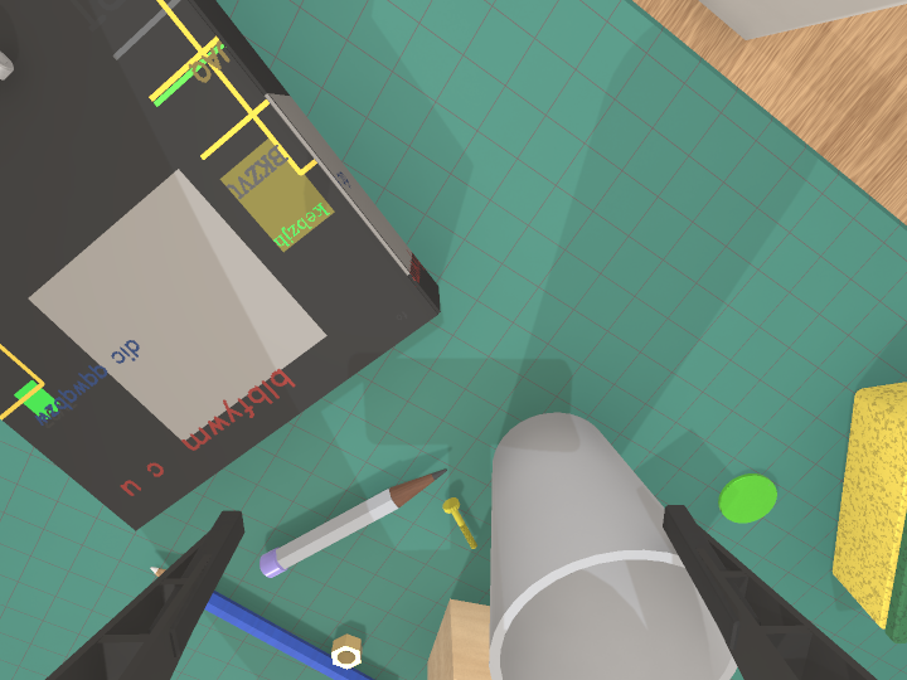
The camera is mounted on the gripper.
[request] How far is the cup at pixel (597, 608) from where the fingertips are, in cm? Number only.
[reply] 8.9
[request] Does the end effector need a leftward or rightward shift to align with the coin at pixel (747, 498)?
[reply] right
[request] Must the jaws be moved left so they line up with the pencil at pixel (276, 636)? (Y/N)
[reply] Y
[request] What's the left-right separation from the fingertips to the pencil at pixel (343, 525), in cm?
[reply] 4.5 left
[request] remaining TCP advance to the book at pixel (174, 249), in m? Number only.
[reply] 0.045
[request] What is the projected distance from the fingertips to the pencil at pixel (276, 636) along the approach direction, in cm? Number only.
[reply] 7.8
